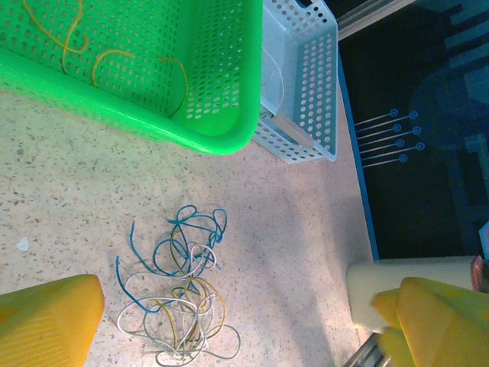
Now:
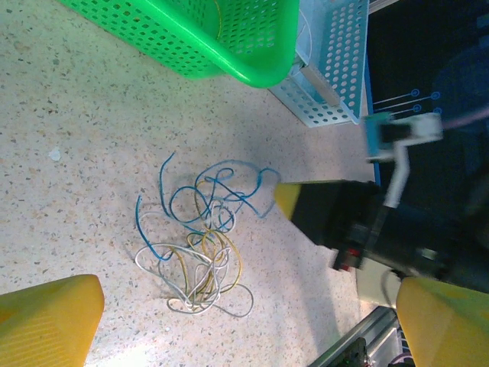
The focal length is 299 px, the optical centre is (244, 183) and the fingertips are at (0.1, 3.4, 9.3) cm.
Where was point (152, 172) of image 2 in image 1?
[127, 241]
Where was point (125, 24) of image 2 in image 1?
[85, 111]
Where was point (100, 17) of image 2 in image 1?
[61, 105]
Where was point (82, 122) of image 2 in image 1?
[51, 207]
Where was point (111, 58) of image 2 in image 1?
[78, 136]
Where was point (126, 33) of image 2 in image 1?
[89, 115]
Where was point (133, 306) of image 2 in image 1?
out of view
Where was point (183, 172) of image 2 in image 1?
[159, 235]
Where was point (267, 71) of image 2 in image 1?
[230, 136]
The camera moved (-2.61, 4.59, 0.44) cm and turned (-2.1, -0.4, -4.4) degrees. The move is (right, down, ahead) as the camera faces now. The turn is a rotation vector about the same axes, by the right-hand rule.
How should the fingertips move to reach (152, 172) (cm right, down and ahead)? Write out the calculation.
Same point in image 1: (127, 241)
Lens distortion: small
Without the rotation = (127, 241) rotated by (2.1, 0.4, 4.4) degrees = (126, 221)
Parallax in y = 221 − 172 = 49 px
Pixels from centre = 221 − 183 = 38 px
Depth = (focal length × move down − pixels from centre × move ahead) / parallax = (299 × 4.59 − 38 × 0.44) / 49 = (1372.41 − 16.72) / 49 = 1355.69 / 49 = 27.7 cm
Right of the camera = (x − centre x) × depth / focal length = (152 − 244) × 27.7 / 299 = -8.5 cm
Down from the camera = (y − centre y) × depth / focal length = (172 − 183) × 27.7 / 299 = -1.0 cm
Offset = (right, down, depth) − fingertips = (-8.5, -1.0, 27.7) − (0.1, 3.4, 9.3) = (-8.6, -4.4, 18.4) cm
Would the fingertips close on that exact spot? no
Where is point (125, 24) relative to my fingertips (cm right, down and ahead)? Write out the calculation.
Same point in image 1: (85, 111)
Lens distortion: small
Without the rotation = (85, 111) rotated by (2.1, 0.4, 4.4) degrees = (92, 88)
Parallax in y = 88 − 24 = 64 px
Pixels from centre = 88 − 183 = -95 px
Depth = (focal length × move down − pixels from centre × move ahead) / parallax = (299 × 4.59 − (-95) × 0.44) / 64 = (1372.41 − (-41.8)) / 64 = 1414.21 / 64 = 22.1 cm
Right of the camera ≈ -8.9 cm
Down from the camera ≈ -11.9 cm
Offset = (right, down, depth) − fingertips = (-8.9, -11.9, 22.1) − (0.1, 3.4, 9.3) = (-9.0, -15.3, 12.8) cm
Would the fingertips close on that exact spot? no
